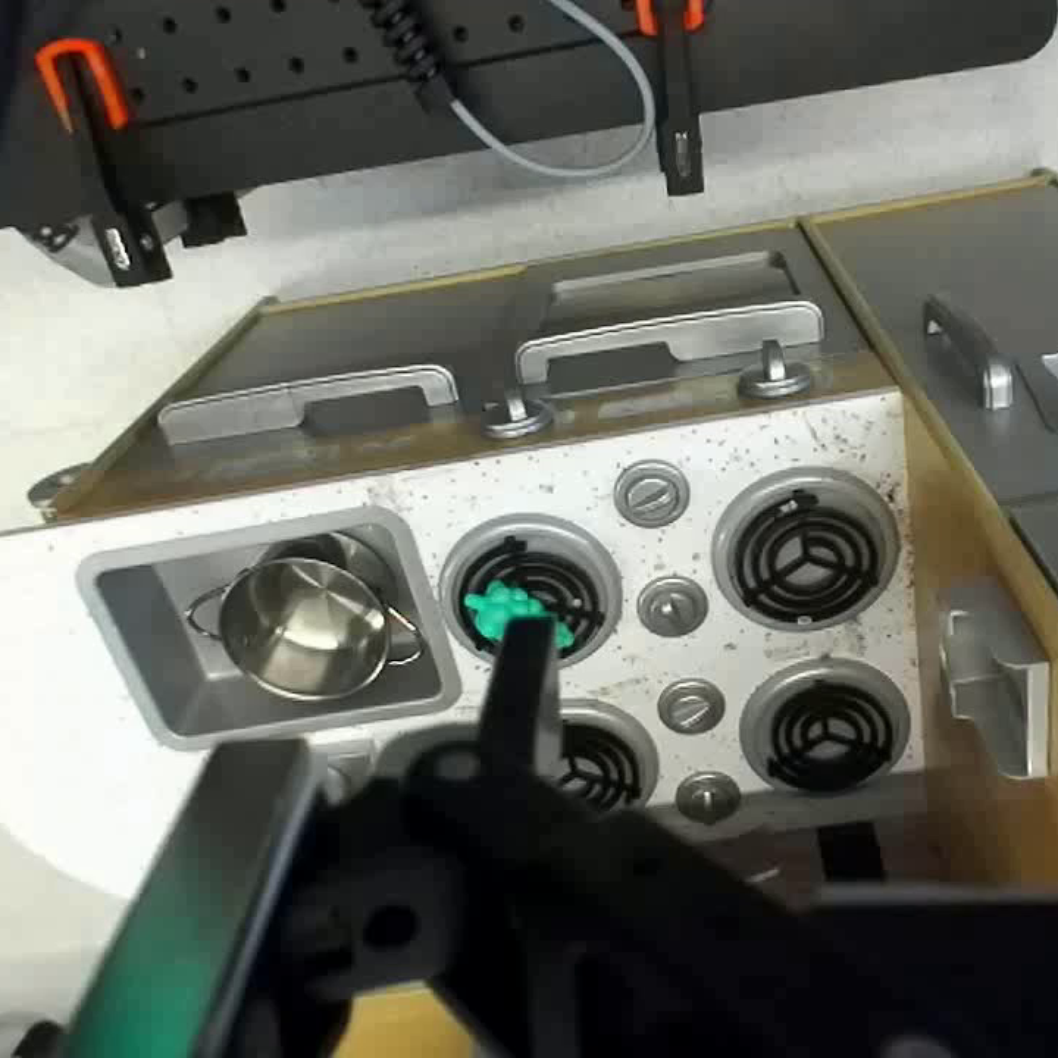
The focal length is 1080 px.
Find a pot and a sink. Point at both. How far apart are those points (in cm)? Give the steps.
Pot: at (306, 628), depth: about 83.1 cm
Sink: at (132, 623), depth: about 81.7 cm
Difference across the image: about 12.6 cm
Depth difference = 83.1 - 81.7 = 1.4 cm
Distance = sqrt(difference across the image^2 + depth difference^2) = sqrt(12.6^2 + 1.4^2) = 12.7 cm
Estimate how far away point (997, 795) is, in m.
0.663
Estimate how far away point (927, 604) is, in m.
0.748
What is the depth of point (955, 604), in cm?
56.6
